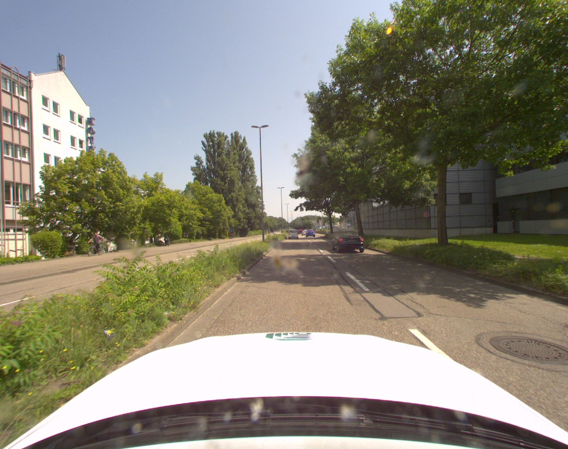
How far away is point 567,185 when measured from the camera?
19.4 metres

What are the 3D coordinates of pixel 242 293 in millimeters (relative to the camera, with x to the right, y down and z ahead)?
(-1057, 1715, 7025)

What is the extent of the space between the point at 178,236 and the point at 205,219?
10.6 meters

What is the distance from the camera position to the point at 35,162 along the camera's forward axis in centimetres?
2734

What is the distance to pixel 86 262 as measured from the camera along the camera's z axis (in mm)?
17059

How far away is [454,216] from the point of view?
27.2m

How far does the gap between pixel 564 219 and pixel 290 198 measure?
3458 centimetres

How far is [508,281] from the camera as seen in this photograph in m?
7.12

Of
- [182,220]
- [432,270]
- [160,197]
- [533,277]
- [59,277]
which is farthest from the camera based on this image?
[182,220]

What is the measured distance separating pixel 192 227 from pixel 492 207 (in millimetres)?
37516

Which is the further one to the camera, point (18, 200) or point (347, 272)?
point (18, 200)

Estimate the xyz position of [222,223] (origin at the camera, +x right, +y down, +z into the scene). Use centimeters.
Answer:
(-1148, -25, 5219)

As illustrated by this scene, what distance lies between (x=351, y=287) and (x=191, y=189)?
47243 mm

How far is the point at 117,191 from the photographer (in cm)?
2297

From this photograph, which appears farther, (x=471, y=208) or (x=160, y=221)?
(x=160, y=221)

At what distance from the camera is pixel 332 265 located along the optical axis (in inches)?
480

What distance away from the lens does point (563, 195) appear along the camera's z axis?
65.9ft

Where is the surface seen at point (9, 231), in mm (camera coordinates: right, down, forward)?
(-24726, 632, 25283)

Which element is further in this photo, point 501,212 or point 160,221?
point 160,221

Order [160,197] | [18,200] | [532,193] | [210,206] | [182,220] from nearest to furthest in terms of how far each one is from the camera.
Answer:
1. [532,193]
2. [18,200]
3. [160,197]
4. [182,220]
5. [210,206]

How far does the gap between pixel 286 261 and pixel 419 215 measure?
69.8 feet

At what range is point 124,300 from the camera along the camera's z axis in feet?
12.9

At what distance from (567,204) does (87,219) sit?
3581cm
